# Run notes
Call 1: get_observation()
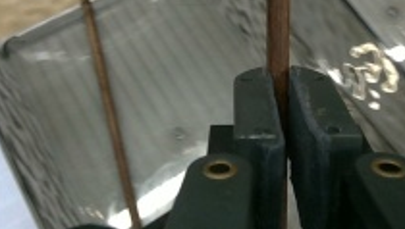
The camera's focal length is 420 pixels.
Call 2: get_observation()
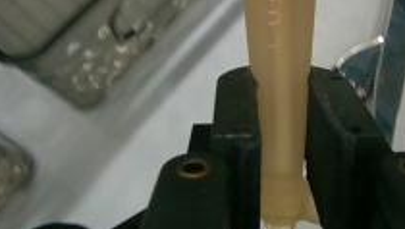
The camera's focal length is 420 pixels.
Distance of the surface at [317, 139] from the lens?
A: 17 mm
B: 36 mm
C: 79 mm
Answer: C
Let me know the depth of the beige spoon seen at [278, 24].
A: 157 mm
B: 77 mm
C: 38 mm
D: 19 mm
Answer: B
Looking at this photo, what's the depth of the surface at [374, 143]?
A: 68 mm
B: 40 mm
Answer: A
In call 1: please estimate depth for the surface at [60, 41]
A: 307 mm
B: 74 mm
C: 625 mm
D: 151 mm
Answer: A
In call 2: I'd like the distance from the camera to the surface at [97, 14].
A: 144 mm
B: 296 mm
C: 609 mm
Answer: A
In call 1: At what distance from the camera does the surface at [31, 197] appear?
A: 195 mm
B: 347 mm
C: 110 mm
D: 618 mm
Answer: A
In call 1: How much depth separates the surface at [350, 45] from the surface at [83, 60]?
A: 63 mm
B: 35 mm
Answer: A
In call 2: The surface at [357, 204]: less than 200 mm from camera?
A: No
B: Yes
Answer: B
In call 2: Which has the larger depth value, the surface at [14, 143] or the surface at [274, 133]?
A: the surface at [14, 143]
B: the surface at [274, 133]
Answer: A
